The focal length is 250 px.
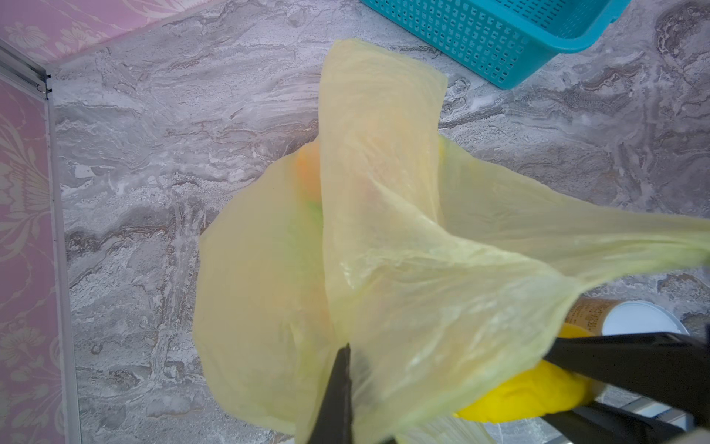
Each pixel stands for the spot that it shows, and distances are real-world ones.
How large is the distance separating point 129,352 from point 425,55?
539 mm

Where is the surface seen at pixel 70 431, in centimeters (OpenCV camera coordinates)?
(-32.4, 23.0, 28.7)

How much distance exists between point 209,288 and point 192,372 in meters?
0.090

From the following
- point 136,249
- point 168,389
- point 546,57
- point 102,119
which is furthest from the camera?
point 102,119

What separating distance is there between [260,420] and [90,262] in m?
0.299

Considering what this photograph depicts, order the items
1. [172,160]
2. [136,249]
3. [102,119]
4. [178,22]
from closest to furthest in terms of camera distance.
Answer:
[136,249]
[172,160]
[102,119]
[178,22]

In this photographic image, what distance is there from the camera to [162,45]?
411mm

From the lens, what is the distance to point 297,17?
0.405 meters

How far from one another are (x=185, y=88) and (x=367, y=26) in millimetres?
298

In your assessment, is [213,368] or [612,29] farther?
[612,29]

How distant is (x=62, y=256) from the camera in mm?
337

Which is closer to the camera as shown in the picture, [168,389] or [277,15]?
[168,389]

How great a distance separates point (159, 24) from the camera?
0.422 m

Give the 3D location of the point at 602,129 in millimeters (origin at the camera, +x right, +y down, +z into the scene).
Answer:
(330, -109, 327)

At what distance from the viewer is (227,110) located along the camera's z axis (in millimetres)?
372

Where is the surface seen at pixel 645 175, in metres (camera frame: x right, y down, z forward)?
(0.365, -0.049, 0.309)

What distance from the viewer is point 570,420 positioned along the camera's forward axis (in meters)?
0.113

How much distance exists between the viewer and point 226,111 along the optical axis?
0.372 meters

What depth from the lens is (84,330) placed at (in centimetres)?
31.2

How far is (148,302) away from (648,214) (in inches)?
24.44

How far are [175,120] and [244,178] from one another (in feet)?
0.487

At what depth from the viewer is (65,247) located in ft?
1.112

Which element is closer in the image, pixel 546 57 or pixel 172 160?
pixel 546 57
